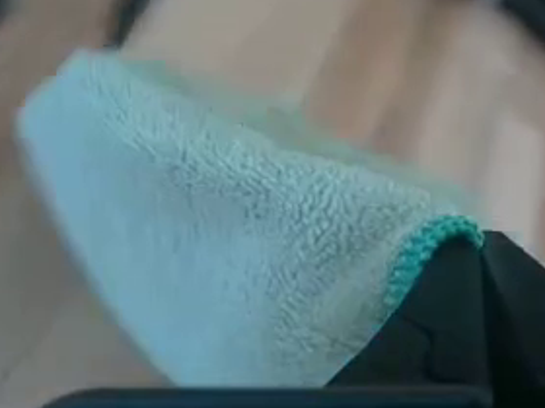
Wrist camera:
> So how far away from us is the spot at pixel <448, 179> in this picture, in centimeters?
37.1 cm
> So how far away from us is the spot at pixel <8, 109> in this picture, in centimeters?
26.9 cm
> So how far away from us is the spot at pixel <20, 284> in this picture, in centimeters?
24.5 cm
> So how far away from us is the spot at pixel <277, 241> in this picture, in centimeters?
13.0 cm
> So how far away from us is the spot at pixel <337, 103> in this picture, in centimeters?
35.4 cm
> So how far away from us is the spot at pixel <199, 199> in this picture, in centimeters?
14.6 cm
